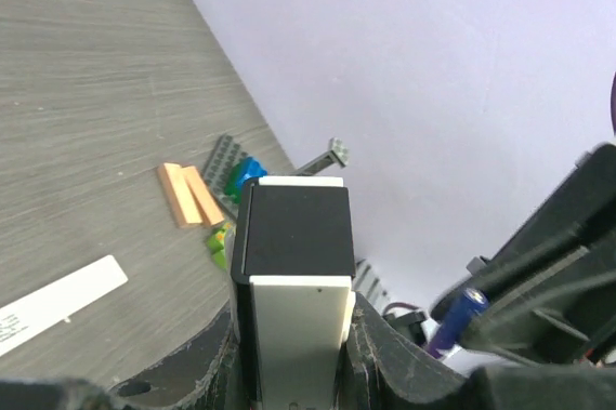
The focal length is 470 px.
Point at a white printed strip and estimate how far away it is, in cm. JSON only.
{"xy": [15, 323], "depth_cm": 32.9}
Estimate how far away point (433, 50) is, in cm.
72.0
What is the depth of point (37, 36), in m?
0.468
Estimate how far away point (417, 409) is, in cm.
4.8
